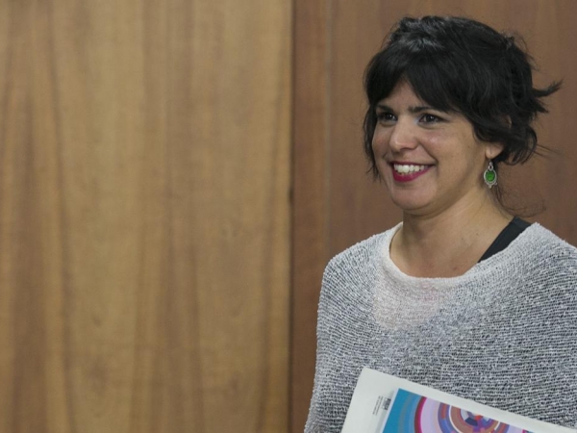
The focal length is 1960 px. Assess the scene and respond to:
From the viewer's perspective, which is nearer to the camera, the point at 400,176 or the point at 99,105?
the point at 400,176

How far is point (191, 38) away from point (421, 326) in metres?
1.77

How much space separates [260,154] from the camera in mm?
5453

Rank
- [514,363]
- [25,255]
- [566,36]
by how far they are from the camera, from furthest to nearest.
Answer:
[566,36] > [25,255] > [514,363]

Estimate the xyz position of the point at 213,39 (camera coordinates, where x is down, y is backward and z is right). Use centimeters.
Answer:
(-48, -533, -21)

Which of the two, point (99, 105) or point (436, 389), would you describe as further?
point (99, 105)

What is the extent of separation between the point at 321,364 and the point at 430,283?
0.40 m

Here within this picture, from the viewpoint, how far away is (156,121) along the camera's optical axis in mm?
5267

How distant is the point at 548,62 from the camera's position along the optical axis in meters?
6.12

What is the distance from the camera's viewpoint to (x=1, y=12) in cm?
496

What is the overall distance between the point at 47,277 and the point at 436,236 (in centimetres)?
153

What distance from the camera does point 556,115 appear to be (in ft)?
20.1

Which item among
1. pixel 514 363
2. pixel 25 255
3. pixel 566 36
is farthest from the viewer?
pixel 566 36

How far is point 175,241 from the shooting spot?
5.32m

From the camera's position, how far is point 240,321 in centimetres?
544

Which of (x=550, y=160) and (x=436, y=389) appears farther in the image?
(x=550, y=160)

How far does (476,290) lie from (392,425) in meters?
0.43

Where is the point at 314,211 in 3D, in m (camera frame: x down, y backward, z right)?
(-0.01, -5.50, 0.07)

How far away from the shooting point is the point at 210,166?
5360mm

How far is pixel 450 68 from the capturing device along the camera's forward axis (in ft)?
12.2

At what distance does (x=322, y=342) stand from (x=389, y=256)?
0.23 meters

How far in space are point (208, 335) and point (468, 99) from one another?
6.12 ft

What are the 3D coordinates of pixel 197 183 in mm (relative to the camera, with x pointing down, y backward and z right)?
(-90, -5340, -247)
